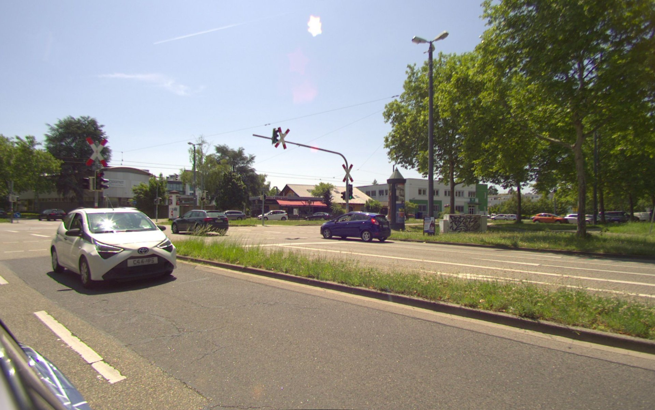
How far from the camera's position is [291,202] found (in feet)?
202

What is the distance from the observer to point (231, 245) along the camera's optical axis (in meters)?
8.64

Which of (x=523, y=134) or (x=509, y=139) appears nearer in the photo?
(x=523, y=134)

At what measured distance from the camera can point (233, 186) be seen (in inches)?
2193

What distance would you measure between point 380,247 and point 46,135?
72.2m

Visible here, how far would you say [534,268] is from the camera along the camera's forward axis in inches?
326

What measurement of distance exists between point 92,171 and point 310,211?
39912mm

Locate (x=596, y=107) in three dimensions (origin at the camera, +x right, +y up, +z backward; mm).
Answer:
(11500, 3937, -14261)

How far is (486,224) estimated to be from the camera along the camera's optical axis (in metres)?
22.8

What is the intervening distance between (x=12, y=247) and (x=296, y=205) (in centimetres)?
6075

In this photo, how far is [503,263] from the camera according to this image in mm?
8955

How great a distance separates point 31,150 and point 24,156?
208 cm

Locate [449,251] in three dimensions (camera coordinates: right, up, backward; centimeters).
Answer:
(439, -162, -1175)

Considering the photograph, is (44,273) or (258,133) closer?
(44,273)

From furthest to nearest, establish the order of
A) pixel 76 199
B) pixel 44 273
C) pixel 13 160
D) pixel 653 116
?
pixel 76 199 → pixel 13 160 → pixel 653 116 → pixel 44 273

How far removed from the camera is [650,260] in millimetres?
10673

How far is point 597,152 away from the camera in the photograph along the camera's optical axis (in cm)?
4087

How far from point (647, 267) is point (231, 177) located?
5455 cm

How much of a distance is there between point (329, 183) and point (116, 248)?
204 ft

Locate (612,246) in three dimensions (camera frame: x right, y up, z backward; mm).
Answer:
(11203, -1590, -13162)

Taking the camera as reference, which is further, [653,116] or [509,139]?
[509,139]

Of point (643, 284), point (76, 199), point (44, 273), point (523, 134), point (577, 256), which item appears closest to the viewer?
point (643, 284)

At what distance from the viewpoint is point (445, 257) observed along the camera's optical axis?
9.97 meters
